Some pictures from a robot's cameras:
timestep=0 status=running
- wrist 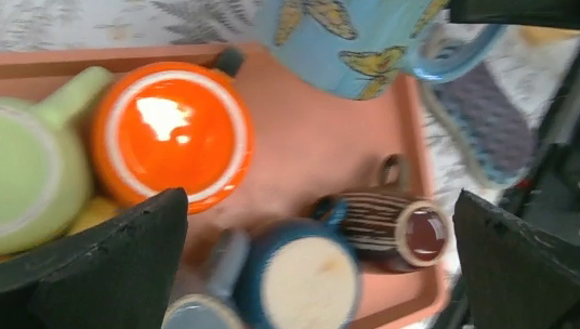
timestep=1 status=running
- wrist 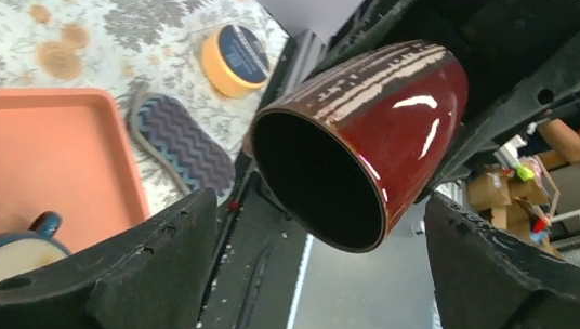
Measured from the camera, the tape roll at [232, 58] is 0.648 meters away.
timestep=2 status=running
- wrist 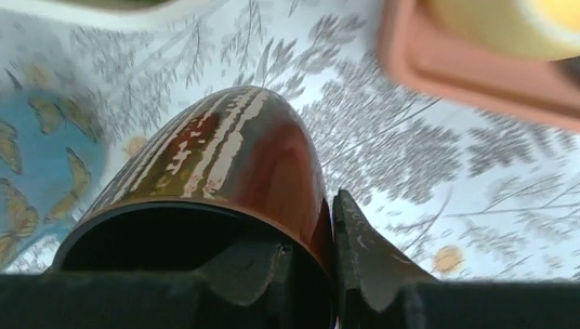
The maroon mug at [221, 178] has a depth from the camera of 0.103 meters.
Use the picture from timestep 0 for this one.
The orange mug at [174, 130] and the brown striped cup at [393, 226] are 0.143 meters apart.
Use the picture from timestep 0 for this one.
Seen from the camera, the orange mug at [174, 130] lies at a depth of 0.248 meters.
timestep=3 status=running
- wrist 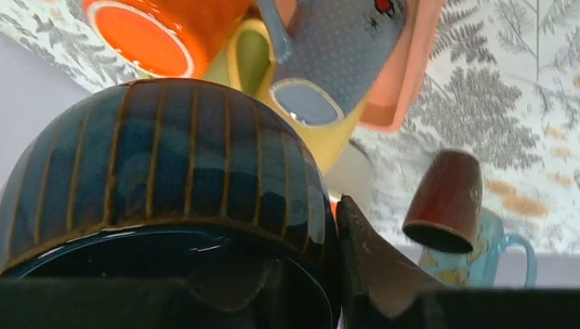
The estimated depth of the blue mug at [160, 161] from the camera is 0.095 meters.
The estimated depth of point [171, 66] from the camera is 0.299 meters.
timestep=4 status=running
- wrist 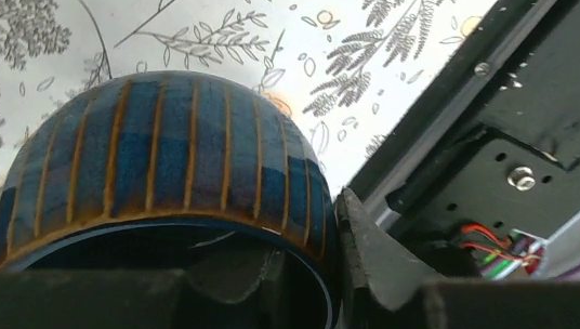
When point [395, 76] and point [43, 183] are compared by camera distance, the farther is point [395, 76].
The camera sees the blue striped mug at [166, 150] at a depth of 0.096 meters.
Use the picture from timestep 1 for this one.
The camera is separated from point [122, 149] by 0.480 meters.
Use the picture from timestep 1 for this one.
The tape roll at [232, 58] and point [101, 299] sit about 0.598 meters from each other.
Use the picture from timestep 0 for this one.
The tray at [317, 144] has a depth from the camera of 0.369 meters.
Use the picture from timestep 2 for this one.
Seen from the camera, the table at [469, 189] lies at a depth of 0.298 meters.
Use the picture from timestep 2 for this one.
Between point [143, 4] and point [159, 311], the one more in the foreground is point [159, 311].
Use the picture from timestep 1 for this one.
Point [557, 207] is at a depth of 3.969 meters.
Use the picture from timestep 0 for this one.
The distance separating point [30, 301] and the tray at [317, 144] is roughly 0.303 meters.
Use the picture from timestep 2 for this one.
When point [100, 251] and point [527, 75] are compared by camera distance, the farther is point [527, 75].
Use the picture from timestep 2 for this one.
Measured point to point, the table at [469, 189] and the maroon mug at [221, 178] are 0.236 meters apart.
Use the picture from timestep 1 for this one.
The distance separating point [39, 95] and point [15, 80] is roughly 0.048 meters.
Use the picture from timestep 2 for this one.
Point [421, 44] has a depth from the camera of 0.255 meters.
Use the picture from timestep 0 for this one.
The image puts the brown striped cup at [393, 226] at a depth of 0.290 meters.
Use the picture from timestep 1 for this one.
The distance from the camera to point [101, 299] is 0.077 meters.
